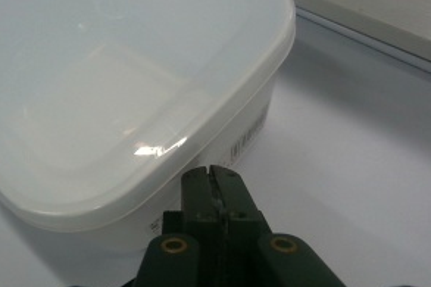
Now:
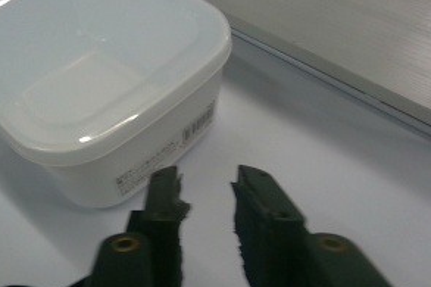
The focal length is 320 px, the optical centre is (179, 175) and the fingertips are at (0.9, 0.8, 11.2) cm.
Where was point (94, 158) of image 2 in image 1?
[125, 214]
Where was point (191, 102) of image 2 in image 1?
[247, 110]
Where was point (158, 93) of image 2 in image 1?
[207, 105]
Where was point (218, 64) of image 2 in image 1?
[281, 55]
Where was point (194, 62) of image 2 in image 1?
[249, 60]
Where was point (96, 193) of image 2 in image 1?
[130, 238]
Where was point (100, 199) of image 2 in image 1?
[136, 241]
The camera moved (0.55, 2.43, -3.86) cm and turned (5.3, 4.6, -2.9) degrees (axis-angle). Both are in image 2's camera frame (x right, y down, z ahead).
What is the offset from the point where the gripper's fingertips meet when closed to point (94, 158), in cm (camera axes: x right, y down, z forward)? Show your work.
Match in image 1: (125, 214)
Lens distortion: small
Corrected for the turn = (125, 214) rotated by (-5.3, -4.6, 2.9) degrees = (94, 242)
Parallax in y = 242 - 158 = 84 px
Pixels from centre = 242 - 175 = 67 px
Depth = (focal length * move down - pixels from centre * move ahead) / parallax = (320 * 2.43 - 67 * (-3.86)) / 84 = (777.6 - (-258.62)) / 84 = 1036.22 / 84 = 12.3 cm
Right of the camera = (x - centre x) * depth / focal length = (94 - 179) * 12.3 / 320 = -3.3 cm
Down from the camera = (y - centre y) * depth / focal length = (158 - 175) * 12.3 / 320 = -0.7 cm
Offset = (right, down, depth) - fingertips = (-3.3, -0.7, 12.3) - (0.9, 0.8, 11.2) = (-4.2, -1.5, 1.1) cm
Would the fingertips close on that exact spot? no
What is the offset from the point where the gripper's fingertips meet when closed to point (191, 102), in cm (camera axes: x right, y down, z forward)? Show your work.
Match in image 1: (247, 110)
Lens distortion: small
Corrected for the turn = (247, 110) rotated by (-5.3, -4.6, 2.9) degrees = (222, 144)
Parallax in y = 144 - 102 = 42 px
Pixels from centre = 144 - 175 = -31 px
Depth = (focal length * move down - pixels from centre * move ahead) / parallax = (320 * 2.43 - (-31) * (-3.86)) / 42 = (777.6 - 119.66) / 42 = 657.94 / 42 = 15.7 cm
Right of the camera = (x - centre x) * depth / focal length = (191 - 179) * 15.7 / 320 = 0.6 cm
Down from the camera = (y - centre y) * depth / focal length = (102 - 175) * 15.7 / 320 = -3.6 cm
Offset = (right, down, depth) - fingertips = (0.6, -3.6, 15.7) - (0.9, 0.8, 11.2) = (-0.3, -4.4, 4.5) cm
Would the fingertips close on that exact spot? no
